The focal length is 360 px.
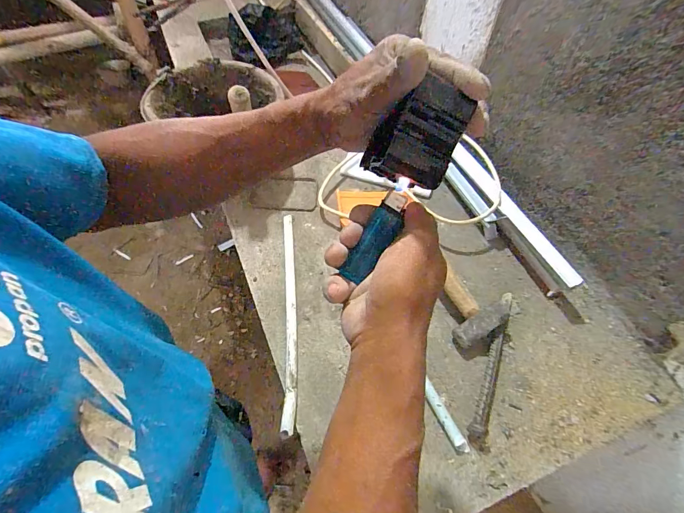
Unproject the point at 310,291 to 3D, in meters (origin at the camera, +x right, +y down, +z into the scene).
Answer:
(-0.056, 0.063, 0.649)

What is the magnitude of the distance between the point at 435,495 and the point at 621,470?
0.479 metres

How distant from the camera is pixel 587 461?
75.3cm

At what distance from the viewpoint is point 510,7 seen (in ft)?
2.076

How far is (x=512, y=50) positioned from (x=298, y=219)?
1.636 ft

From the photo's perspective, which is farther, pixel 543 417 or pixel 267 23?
pixel 267 23

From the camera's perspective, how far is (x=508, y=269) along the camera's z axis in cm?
68.3

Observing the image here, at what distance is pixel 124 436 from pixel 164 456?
4.4 cm

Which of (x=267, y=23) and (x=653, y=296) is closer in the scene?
(x=653, y=296)

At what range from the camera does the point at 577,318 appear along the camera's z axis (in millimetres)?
630

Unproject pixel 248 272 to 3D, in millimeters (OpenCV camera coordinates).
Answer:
(-170, 29, 662)

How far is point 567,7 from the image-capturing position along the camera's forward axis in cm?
53.8

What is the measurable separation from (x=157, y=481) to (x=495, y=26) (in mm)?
823

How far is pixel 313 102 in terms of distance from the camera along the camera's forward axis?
295mm

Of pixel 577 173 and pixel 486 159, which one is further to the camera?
pixel 486 159

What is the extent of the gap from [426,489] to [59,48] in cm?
170.5

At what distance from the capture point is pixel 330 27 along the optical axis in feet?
3.741

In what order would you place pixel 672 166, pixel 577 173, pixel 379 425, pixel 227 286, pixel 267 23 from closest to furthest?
pixel 379 425 < pixel 672 166 < pixel 577 173 < pixel 267 23 < pixel 227 286

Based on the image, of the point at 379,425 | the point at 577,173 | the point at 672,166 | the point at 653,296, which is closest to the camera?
the point at 379,425

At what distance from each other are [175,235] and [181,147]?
130.4cm

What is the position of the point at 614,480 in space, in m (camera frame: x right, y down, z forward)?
(0.541, 0.445, 0.721)

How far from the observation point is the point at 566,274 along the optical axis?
61.0 centimetres

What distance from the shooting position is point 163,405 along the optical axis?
286 mm
